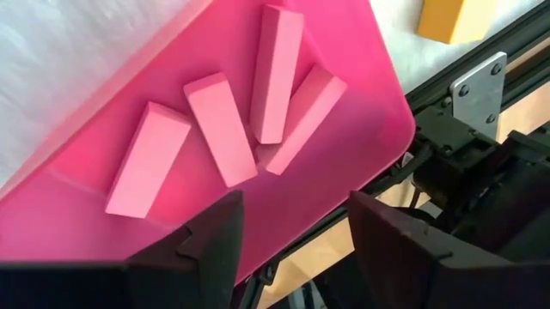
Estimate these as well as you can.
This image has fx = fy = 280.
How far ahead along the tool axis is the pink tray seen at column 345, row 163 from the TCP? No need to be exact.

Something like 3 in.

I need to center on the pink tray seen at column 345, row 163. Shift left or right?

Looks like right.

